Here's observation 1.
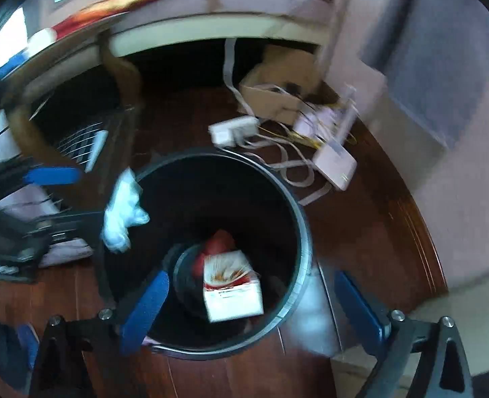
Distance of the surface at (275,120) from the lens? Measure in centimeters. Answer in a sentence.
Along the camera's viewing axis, the surface at (275,120) is 65.9 cm out.
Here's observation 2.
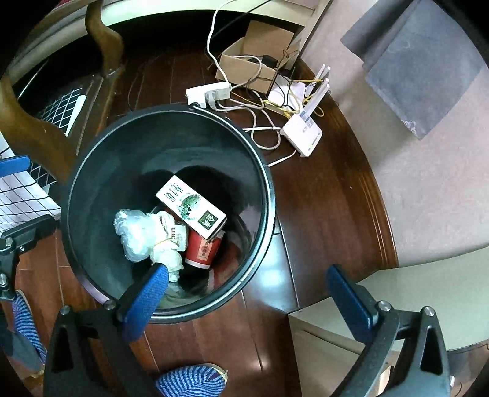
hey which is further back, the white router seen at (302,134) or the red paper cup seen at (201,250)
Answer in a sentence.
Of the white router seen at (302,134) and the red paper cup seen at (201,250), the more remote from the camera is the white router.
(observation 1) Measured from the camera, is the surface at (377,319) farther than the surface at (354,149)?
no
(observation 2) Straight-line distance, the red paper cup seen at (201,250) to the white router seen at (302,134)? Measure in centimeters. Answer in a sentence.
distance from the red paper cup seen at (201,250) to the white router seen at (302,134) is roughly 42.2 cm
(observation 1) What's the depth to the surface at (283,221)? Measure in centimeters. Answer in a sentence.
By my estimate, the surface at (283,221) is 25.0 cm from the camera.
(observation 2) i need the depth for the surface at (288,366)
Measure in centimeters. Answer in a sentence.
Along the camera's viewing axis, the surface at (288,366) is 34.6 cm out.
